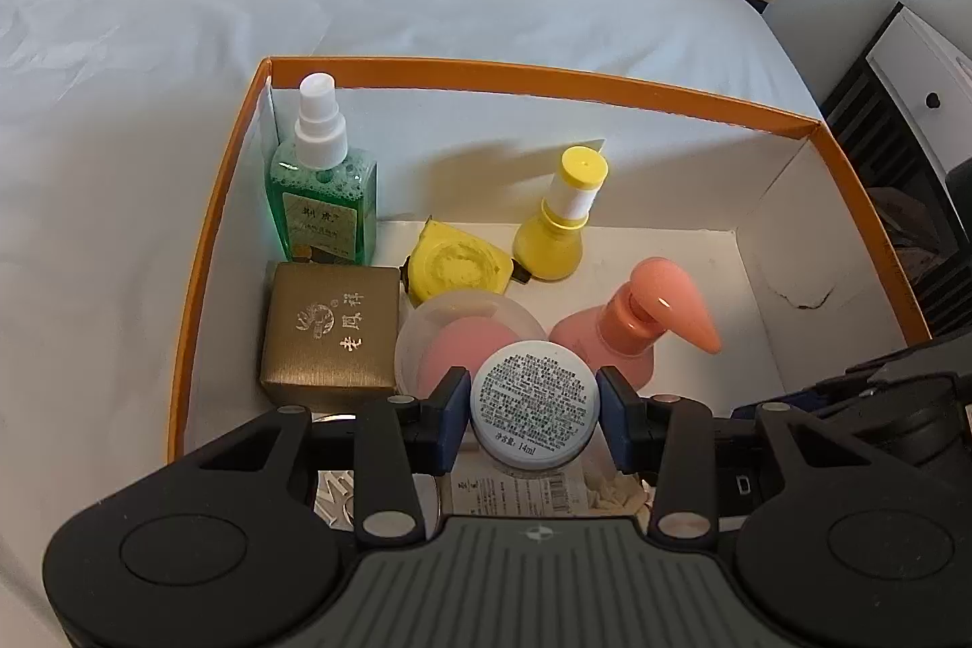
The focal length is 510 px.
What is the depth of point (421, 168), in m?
0.240
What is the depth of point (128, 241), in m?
0.224
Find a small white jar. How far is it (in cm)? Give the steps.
Location: (534, 400)
Opposite edges: (535, 340), (535, 471)
Apparent size = 471 − 340 = 131 px
Physical size ≈ 3.5 cm
Distance = focal length × physical size / apparent size = 510 × 3.5 / 131 = 13.6 cm
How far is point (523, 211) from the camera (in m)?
0.282
